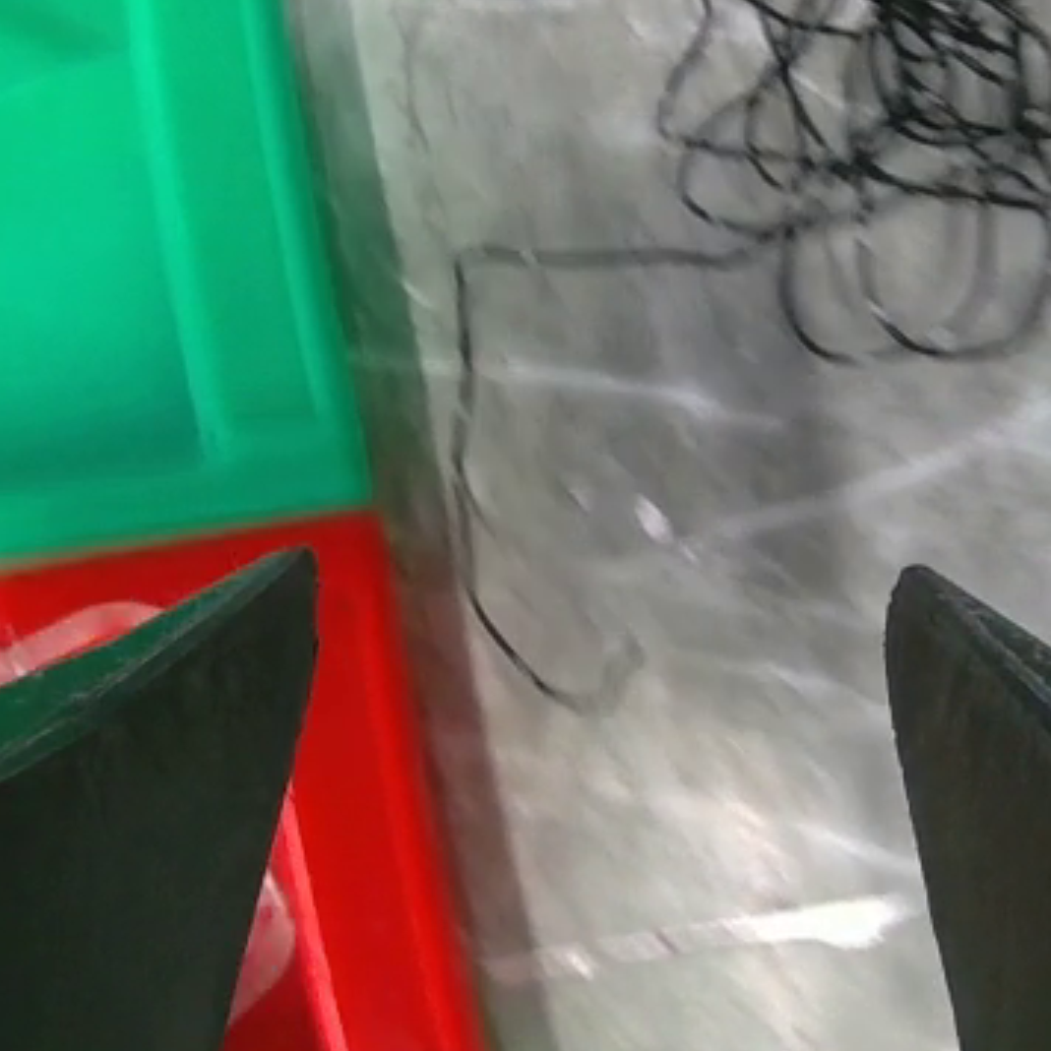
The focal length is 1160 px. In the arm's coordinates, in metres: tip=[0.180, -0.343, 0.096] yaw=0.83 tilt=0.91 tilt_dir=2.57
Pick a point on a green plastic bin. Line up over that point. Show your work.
Green plastic bin: at (22, 320)
Where the gripper would land: (707, 549)
Error right in the picture ≈ -0.154 m
Error up in the picture ≈ 0.048 m
Picture right, in the arm's axes = (cos(yaw), sin(yaw)) = (cos(0.83), sin(0.83)) = (0.675, 0.738)
Picture up, in the arm's axes = (-sin(yaw), cos(yaw)) = (-0.738, 0.675)
Move = error right · picture right + error up · picture up = -0.154 · (0.675, 0.738) + 0.048 · (-0.738, 0.675) = (-0.139, -0.081) m
Target = tip + move = (0.180, -0.343) + (-0.139, -0.081) = (0.041, -0.424) m
Length of the move = √((-0.139)² + (-0.081)²) = 0.161 m
Lined up to begin with (within 0.02 m)? 0.161 ≥ 0.02, so no
